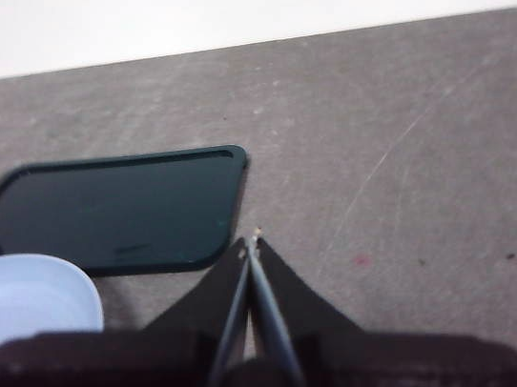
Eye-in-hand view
forward TCP travel left to the dark tray @ (119,210) (cm): 23.3
fingers-to-blue plate @ (4,311) vertical offset, gripper frame (cm; positive means up): -13.4
L/R of the dark tray @ (119,210) w.r.t. gripper: left
sideways alignment to the blue plate @ (4,311) (cm; positive means right): -17.4
end effector to the blue plate @ (4,311) axial (cm): 14.3
